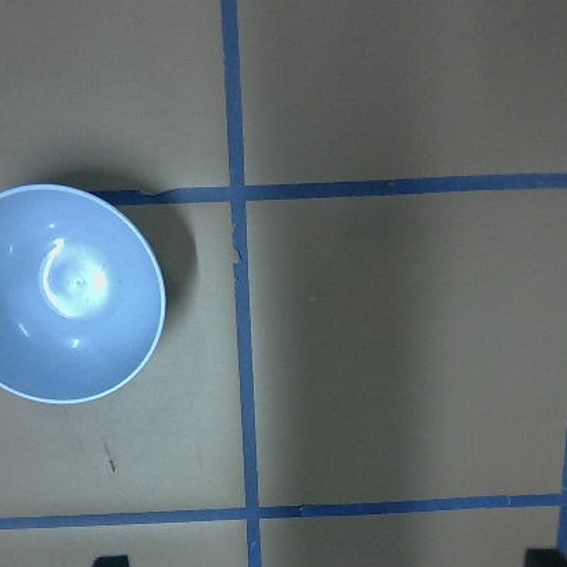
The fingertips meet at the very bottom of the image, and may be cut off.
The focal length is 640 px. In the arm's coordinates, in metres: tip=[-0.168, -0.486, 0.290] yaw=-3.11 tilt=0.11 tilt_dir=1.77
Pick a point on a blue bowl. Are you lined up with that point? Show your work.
Blue bowl: pixel (51, 284)
Spot straight below the gripper: (285, 323)
Gap right in the picture ≈ -0.159 m
Gap up in the picture ≈ 0.031 m
Picture right, in the arm's axes = (cos(yaw), sin(yaw)) = (cos(-3.11), sin(-3.11)) = (-1.000, -0.032)
Picture up, in the arm's axes = (-sin(yaw), cos(yaw)) = (0.032, -1.000)
Move = gap right × picture right + gap up × picture up = -0.159 × (-1.000, -0.032) + 0.031 × (0.032, -1.000) = (0.160, -0.026) m
Goal = tip + move = (-0.168, -0.486) + (0.160, -0.026) = (-0.008, -0.512) m
Distance to move = √(0.160² + (-0.026)²) = 0.162 m
Lined up (within 0.02 m)? 0.162 ≥ 0.02, so no
